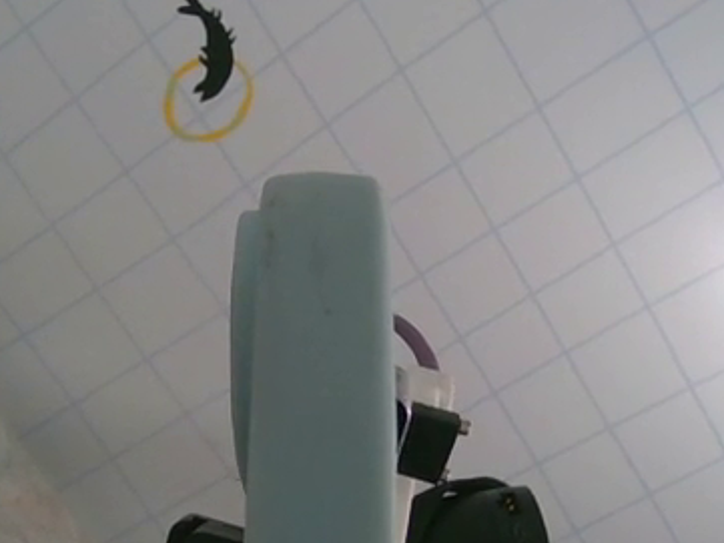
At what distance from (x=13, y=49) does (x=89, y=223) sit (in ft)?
0.52

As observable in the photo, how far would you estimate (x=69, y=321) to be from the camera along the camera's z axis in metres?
0.70

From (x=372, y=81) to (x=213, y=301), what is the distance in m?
0.23

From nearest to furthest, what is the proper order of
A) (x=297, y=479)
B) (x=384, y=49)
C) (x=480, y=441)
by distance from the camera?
(x=297, y=479)
(x=384, y=49)
(x=480, y=441)

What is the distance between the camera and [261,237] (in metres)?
0.08

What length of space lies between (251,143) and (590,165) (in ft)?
0.92

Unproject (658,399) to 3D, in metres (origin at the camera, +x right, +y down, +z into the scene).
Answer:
(0.261, 0.114, 0.710)

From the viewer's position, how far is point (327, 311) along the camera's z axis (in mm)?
75

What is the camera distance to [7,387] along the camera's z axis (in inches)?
28.18

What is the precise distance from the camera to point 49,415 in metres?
0.72

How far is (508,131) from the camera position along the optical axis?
2.200ft

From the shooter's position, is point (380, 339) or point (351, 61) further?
point (351, 61)

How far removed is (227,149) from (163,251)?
106 mm

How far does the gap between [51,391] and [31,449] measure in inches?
2.60

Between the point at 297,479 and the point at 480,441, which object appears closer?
the point at 297,479

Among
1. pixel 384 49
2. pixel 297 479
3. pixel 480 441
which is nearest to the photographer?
pixel 297 479

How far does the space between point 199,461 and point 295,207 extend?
2.259 ft

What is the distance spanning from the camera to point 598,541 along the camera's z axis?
735 millimetres

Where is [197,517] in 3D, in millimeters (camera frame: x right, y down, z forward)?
(-55, 82, 253)

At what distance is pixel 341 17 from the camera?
2.152 ft

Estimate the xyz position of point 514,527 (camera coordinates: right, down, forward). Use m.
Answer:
(0.062, 0.105, 0.319)

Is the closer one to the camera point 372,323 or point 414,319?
point 372,323

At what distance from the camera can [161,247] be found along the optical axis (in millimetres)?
691
